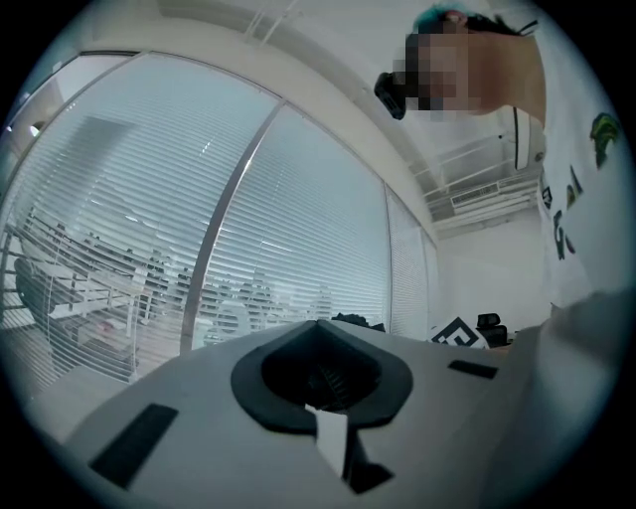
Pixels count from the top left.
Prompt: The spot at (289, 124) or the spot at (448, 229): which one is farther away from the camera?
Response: spot at (448, 229)

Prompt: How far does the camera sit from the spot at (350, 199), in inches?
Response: 35.1

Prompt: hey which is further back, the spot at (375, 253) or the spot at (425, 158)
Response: spot at (425, 158)

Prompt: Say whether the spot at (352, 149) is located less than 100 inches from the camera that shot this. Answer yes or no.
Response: yes

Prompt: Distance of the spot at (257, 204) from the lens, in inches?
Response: 20.8

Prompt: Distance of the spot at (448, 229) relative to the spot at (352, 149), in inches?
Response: 119.5

